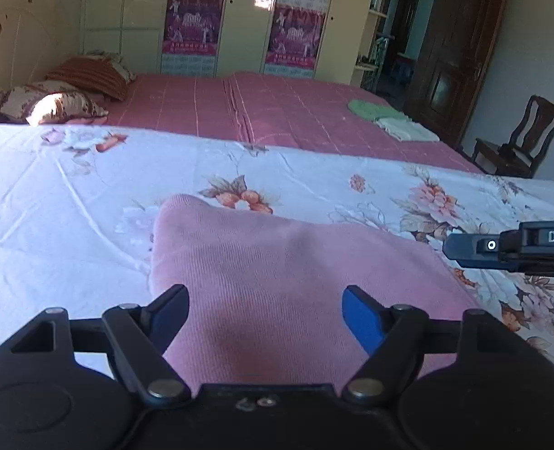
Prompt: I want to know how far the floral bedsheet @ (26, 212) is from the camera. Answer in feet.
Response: 0.9 ft

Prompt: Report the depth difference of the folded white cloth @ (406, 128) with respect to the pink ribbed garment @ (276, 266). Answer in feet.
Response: 4.0 ft

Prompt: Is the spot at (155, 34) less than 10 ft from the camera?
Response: Yep

